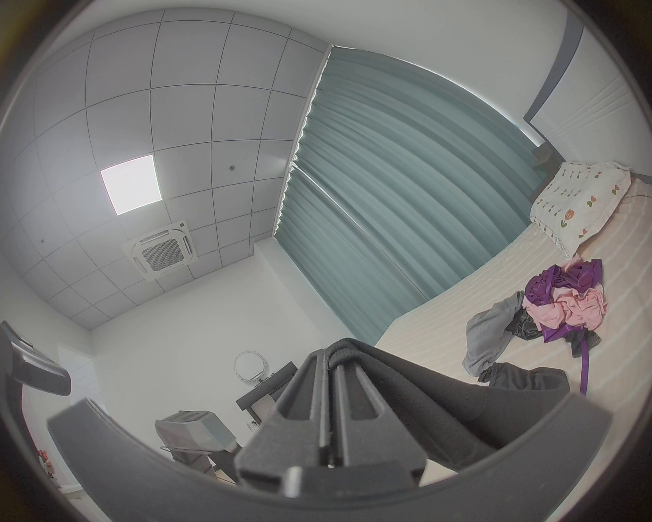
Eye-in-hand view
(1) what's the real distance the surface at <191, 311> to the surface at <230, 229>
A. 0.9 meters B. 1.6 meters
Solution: B
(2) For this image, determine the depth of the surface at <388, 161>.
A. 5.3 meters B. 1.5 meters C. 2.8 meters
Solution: B
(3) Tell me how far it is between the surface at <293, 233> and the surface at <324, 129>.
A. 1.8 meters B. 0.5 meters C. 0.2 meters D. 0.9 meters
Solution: A
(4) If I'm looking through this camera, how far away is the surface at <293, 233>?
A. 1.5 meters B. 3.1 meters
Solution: B
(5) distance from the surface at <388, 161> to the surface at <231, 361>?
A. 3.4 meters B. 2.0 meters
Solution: A
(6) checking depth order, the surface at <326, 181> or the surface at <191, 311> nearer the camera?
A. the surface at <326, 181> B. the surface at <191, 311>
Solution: A
